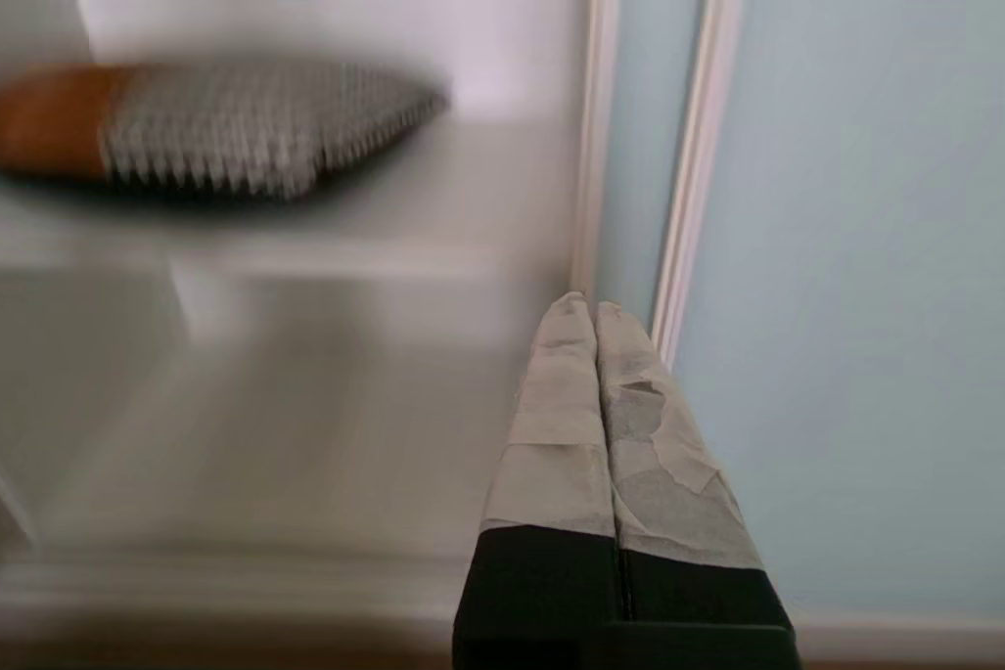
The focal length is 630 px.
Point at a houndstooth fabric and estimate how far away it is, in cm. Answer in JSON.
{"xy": [242, 128], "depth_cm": 56.2}
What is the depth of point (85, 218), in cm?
63.8
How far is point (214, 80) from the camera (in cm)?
65.0
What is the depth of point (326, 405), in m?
1.04
